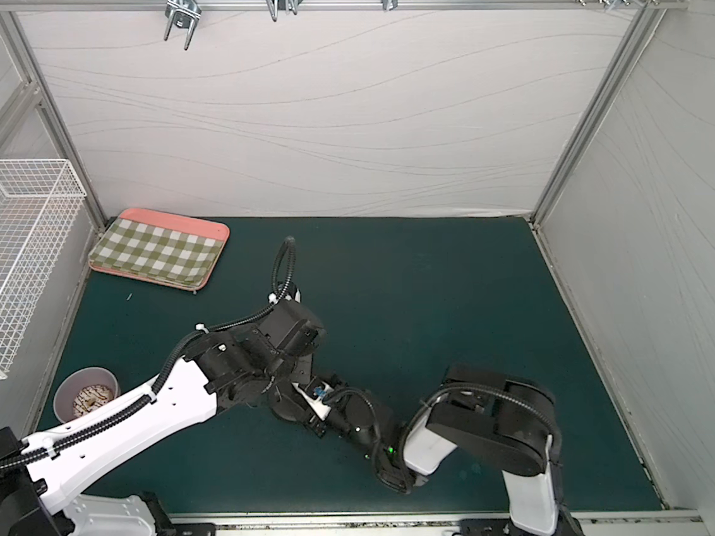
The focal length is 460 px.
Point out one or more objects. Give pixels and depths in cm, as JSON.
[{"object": "pink plastic tray", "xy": [158, 220], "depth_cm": 123.2}, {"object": "green white checkered cloth", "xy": [144, 250], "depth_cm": 116.2}]
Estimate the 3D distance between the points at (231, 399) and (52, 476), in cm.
18.2
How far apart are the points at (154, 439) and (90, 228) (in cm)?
92.4
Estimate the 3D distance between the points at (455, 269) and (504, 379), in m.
0.630
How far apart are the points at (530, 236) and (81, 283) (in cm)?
117.5
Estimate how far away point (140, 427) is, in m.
0.460
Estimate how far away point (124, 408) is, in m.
0.456
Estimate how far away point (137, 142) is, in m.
1.089
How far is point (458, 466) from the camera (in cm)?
84.3
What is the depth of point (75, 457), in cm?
42.7
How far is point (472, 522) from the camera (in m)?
0.777
